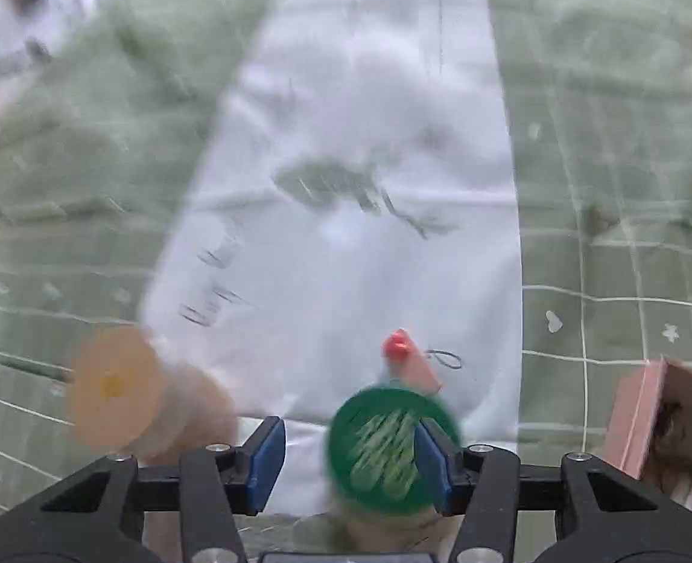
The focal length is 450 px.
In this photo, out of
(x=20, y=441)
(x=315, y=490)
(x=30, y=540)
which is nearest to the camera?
(x=30, y=540)

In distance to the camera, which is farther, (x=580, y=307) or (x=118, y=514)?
(x=580, y=307)

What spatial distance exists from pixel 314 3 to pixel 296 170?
1.127 ft

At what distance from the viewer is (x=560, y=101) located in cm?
39.2

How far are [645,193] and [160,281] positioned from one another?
1.397 feet

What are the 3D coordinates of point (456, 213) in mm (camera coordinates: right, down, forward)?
(85, -54, 342)

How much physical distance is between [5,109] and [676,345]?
1031 mm

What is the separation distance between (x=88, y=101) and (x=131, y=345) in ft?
1.661

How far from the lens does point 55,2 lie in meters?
0.996

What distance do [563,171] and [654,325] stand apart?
0.152 meters

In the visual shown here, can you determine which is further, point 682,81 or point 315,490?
point 682,81

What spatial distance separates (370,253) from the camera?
336 millimetres

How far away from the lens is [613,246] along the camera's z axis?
0.307 metres

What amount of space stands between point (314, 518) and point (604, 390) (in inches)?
8.18

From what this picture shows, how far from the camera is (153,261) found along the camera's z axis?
37.1 cm

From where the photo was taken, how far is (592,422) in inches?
9.85

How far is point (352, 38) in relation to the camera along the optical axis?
1.609 ft

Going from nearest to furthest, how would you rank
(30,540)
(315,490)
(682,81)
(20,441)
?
1. (30,540)
2. (315,490)
3. (20,441)
4. (682,81)

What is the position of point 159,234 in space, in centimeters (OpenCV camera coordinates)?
(-16.9, -4.5, 38.6)

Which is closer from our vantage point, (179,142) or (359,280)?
(359,280)

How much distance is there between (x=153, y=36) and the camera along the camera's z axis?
1.964 ft

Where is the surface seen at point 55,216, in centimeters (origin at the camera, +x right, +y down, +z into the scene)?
(-32.4, -8.0, 42.7)

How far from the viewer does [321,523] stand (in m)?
0.249
